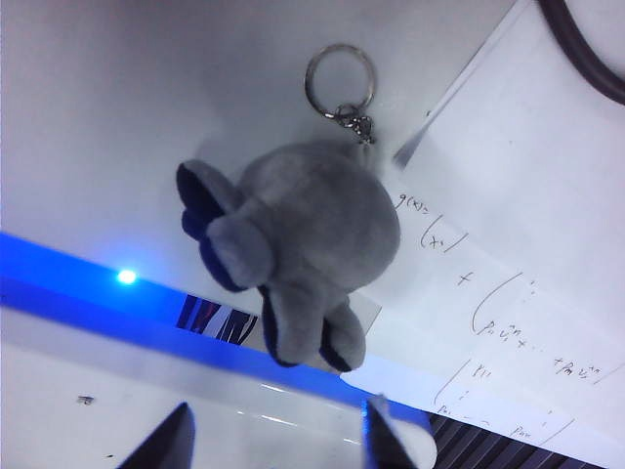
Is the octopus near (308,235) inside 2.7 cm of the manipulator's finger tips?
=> no
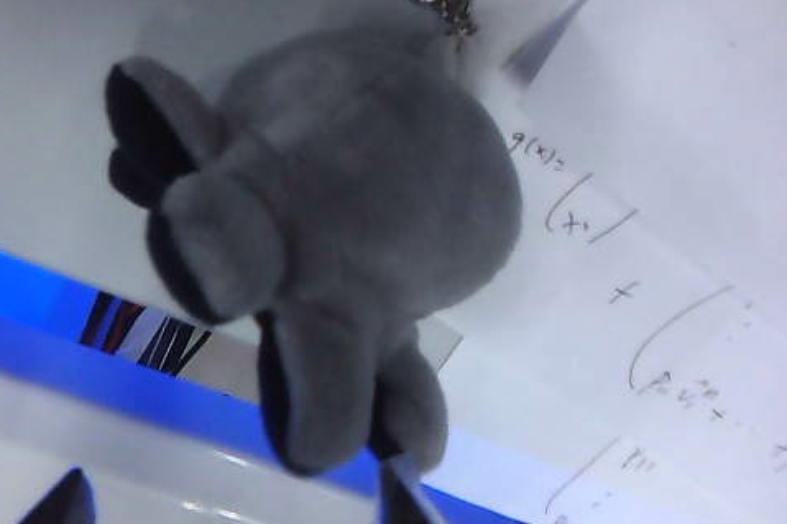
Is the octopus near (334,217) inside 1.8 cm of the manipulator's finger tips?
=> no
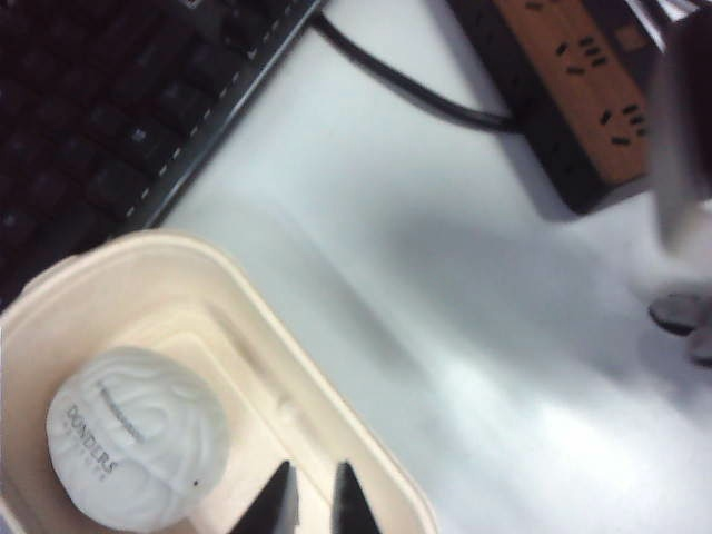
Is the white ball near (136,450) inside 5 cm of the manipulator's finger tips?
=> no
